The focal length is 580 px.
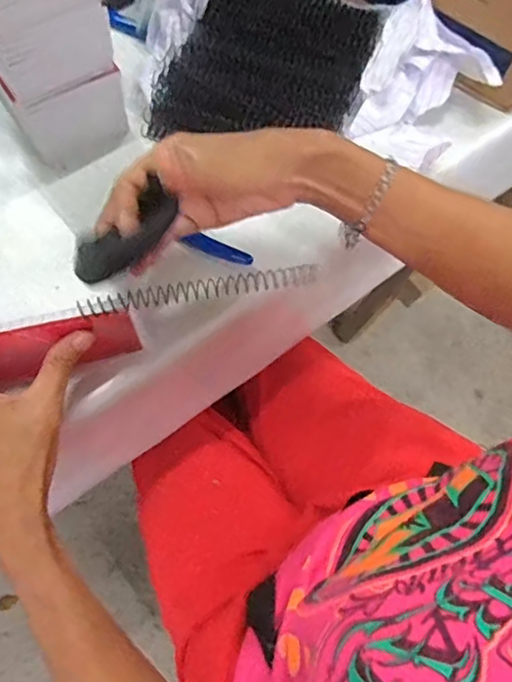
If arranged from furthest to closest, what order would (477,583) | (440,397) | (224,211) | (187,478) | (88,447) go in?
(440,397) > (187,478) > (88,447) > (224,211) > (477,583)

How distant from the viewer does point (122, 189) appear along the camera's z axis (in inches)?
13.61

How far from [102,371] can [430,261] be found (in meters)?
0.240

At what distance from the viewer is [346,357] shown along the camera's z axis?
128.0 cm

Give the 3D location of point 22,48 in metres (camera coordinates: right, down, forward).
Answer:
(-0.157, -0.197, 0.376)

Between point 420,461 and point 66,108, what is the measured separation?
1.412 ft

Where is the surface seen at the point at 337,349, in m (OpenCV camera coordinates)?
(0.175, 0.018, 1.290)

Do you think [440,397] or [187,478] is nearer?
[187,478]

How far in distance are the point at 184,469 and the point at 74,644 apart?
0.882 feet

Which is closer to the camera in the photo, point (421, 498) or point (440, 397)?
point (421, 498)

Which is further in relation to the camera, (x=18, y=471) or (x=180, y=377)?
(x=180, y=377)

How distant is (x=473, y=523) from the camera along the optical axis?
0.963ft

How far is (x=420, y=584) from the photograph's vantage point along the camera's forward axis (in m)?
0.261

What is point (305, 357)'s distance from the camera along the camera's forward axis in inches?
25.62

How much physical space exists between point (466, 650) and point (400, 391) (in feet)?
3.493

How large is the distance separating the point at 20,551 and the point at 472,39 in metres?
0.522

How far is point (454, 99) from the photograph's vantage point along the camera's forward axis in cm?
54.4

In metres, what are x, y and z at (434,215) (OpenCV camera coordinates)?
(0.113, -0.080, 0.379)

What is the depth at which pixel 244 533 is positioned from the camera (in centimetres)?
53.6

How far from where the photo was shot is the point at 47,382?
0.347 metres

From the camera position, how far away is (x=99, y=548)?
3.426ft

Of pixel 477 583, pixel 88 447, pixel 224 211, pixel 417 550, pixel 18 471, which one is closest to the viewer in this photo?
pixel 477 583

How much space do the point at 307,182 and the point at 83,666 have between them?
30.8 centimetres
